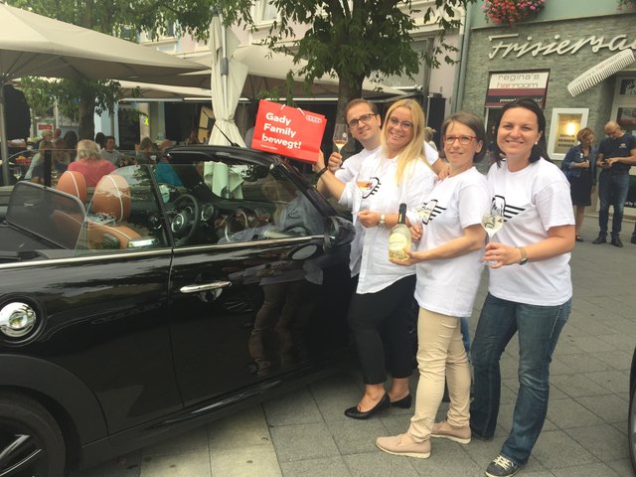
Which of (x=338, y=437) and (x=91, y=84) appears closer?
(x=338, y=437)

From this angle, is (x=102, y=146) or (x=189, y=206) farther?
(x=102, y=146)

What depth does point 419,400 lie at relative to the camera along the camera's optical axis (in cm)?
256

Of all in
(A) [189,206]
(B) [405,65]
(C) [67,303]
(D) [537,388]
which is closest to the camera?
(C) [67,303]

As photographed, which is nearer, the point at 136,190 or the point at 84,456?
the point at 84,456

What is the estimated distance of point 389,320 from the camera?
2.99 m

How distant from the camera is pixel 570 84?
33.1ft

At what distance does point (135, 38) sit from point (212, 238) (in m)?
11.2

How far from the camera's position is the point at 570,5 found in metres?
10.1

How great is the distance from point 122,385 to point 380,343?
4.56 feet

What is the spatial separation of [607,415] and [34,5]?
10949mm

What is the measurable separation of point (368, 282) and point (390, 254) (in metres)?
0.40

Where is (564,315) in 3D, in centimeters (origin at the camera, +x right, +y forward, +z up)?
(112, 229, -35)

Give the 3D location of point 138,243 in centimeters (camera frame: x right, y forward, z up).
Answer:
(-80, 226, -2)

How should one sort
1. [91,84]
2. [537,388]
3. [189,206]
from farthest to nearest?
1. [91,84]
2. [189,206]
3. [537,388]

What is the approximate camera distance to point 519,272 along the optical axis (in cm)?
228

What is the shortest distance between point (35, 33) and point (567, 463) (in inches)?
242

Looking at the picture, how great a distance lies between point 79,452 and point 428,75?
39.2 feet

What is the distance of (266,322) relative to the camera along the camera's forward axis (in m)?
2.59

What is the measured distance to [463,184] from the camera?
2307mm

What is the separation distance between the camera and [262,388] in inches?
105

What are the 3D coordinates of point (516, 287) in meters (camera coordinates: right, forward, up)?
(0.90, 2.29, -0.22)

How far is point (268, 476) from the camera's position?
7.91ft
